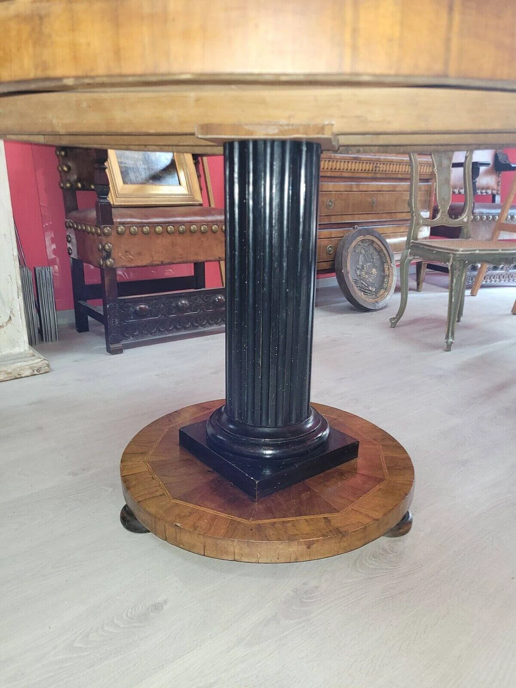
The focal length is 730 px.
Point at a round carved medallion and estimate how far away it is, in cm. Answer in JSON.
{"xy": [365, 269], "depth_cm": 350.3}
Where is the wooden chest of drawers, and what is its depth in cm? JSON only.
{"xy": [368, 199], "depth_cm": 357.5}
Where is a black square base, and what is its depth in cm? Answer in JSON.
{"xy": [268, 470], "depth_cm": 155.7}
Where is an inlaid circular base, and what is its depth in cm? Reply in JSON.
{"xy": [275, 515], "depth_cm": 149.6}
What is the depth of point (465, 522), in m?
1.68
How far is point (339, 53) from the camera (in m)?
1.03
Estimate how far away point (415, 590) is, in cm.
150.1
